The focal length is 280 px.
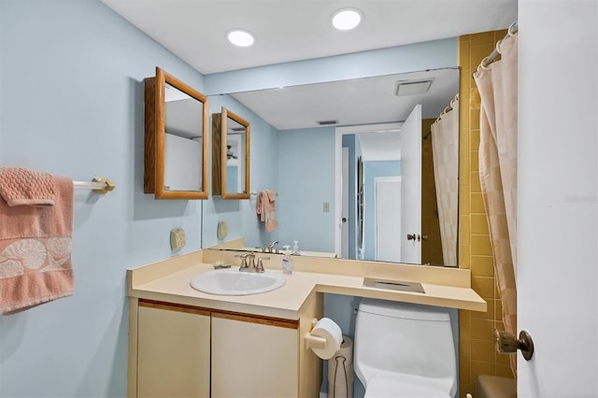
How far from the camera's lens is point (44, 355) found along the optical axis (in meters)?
1.06

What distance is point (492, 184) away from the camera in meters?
1.23

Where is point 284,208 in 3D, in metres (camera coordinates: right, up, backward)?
(-0.10, -0.07, -1.89)

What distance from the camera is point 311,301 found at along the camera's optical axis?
1.41 metres

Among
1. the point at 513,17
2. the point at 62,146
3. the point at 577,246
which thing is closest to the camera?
the point at 577,246

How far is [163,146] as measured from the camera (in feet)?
4.81

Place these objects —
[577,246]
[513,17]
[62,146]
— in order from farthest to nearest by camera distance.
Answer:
[513,17]
[62,146]
[577,246]

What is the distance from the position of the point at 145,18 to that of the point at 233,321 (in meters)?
1.55

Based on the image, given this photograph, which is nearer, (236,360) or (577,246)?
(577,246)

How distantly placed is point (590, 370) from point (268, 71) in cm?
194

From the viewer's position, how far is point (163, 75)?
146 cm

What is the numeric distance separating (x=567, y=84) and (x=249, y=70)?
69.3 inches

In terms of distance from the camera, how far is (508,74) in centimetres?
106

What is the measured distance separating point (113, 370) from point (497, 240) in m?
1.91

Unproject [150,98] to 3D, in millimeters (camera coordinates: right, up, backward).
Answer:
(-801, 544, -1489)

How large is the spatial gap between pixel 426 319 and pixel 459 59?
1404mm

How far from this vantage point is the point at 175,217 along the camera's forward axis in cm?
173

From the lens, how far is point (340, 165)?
1787mm

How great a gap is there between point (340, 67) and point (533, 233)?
1.43 m

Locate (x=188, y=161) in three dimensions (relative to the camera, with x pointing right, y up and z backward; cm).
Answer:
(-69, 24, -172)

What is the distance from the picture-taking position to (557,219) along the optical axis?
20.8 inches

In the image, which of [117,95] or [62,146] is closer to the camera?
[62,146]

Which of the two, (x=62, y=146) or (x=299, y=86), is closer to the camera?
(x=62, y=146)
